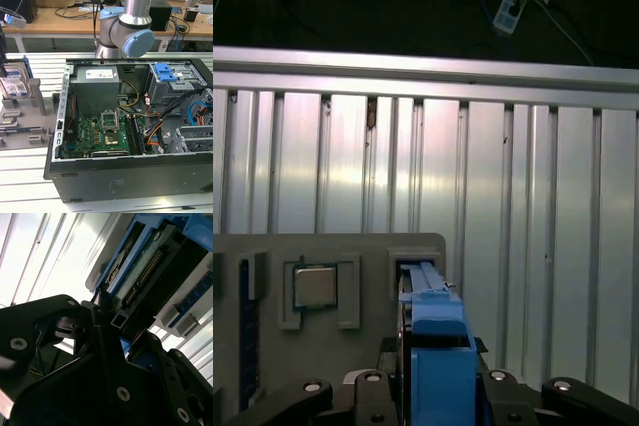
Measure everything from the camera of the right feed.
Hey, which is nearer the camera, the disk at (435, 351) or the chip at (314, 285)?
The disk
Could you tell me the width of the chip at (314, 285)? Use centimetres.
3.2 cm
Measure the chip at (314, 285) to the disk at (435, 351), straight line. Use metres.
0.185 m
